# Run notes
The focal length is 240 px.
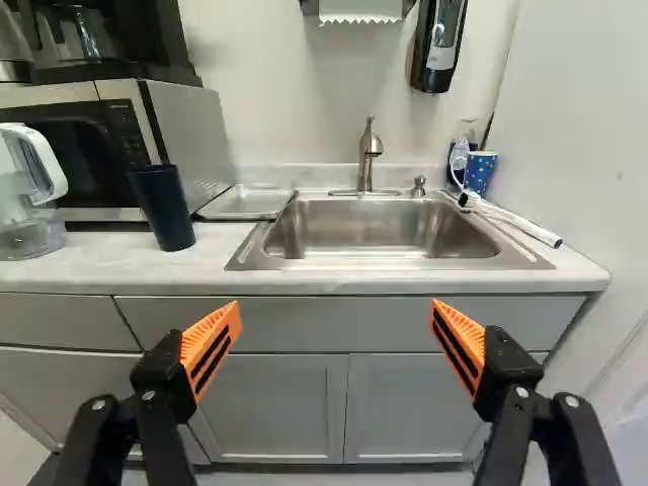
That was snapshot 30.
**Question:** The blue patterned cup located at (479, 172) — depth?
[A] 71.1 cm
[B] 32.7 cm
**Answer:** [A] 71.1 cm

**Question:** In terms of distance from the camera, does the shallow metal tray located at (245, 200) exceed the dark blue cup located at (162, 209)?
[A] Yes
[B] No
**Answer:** [A] Yes

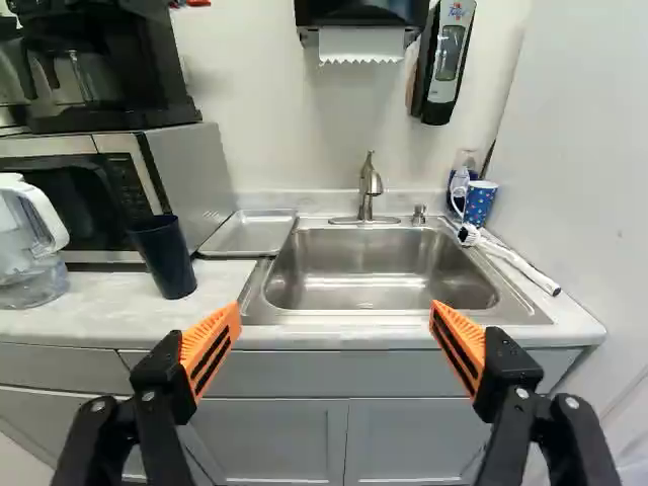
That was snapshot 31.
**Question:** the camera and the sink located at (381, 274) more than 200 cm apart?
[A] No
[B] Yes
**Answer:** [A] No

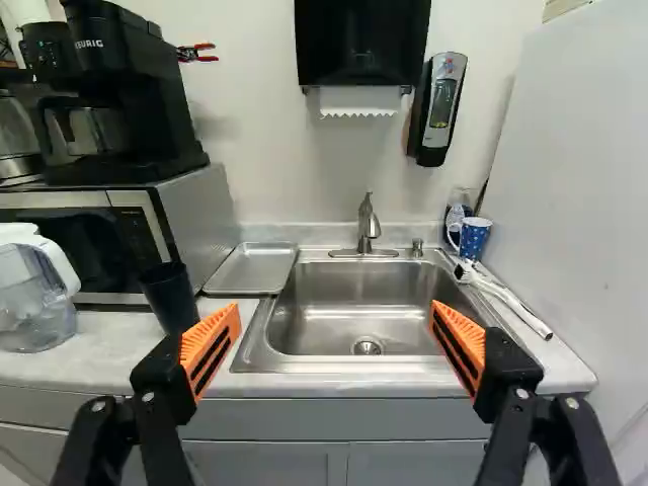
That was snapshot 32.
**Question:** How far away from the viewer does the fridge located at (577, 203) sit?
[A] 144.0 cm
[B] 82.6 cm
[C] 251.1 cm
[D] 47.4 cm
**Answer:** [D] 47.4 cm

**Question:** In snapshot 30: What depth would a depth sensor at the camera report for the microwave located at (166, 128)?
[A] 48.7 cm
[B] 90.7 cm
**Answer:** [A] 48.7 cm

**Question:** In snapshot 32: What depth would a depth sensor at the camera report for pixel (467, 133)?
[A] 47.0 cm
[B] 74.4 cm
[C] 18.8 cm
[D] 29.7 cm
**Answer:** [B] 74.4 cm

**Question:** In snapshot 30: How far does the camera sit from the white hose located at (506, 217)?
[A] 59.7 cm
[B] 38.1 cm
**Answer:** [A] 59.7 cm

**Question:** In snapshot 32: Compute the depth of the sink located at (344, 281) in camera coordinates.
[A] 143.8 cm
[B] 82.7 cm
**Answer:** [B] 82.7 cm

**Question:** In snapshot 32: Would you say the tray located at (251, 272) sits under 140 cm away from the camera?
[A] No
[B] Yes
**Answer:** [B] Yes

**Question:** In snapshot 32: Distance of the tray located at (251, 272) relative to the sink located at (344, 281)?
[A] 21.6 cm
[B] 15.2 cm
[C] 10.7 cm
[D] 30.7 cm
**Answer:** [D] 30.7 cm

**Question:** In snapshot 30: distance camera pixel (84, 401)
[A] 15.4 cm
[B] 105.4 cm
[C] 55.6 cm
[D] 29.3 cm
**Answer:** [C] 55.6 cm

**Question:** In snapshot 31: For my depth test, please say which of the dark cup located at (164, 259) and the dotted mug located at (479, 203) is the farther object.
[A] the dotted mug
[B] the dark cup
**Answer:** [A] the dotted mug

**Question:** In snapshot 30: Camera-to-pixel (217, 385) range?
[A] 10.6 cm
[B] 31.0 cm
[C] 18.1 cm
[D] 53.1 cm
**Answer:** [D] 53.1 cm

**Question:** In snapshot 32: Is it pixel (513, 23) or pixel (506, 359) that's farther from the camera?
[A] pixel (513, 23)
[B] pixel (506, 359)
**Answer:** [A] pixel (513, 23)

